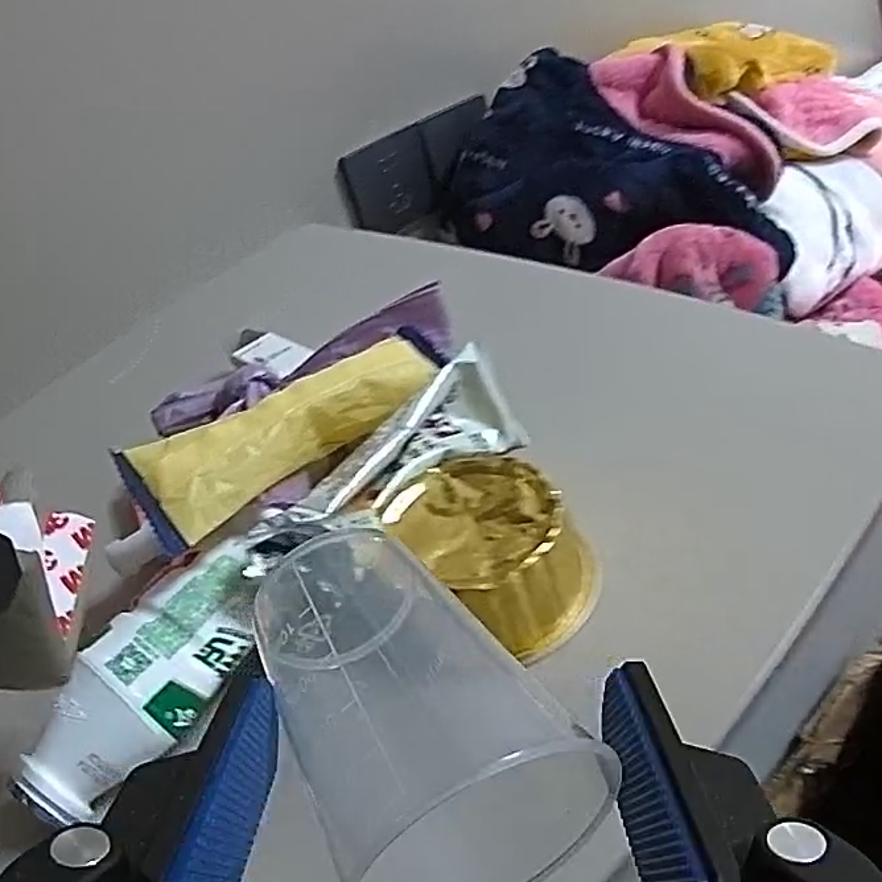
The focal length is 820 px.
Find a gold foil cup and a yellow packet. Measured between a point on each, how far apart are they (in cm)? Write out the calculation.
Gold foil cup: pixel (486, 524), depth ≈ 27.0 cm
Yellow packet: pixel (192, 483), depth ≈ 27.0 cm
Offset in the image plane ≈ 10.1 cm
Depth offset = 27.0 - 27.0 = 0.0 cm
Distance = sqrt(offset in the image plane^2 + depth offset^2) = sqrt(10.1^2 + 0.0^2) = 10.1 cm
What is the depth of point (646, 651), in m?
0.250
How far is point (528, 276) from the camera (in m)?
0.460
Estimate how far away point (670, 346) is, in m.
0.373
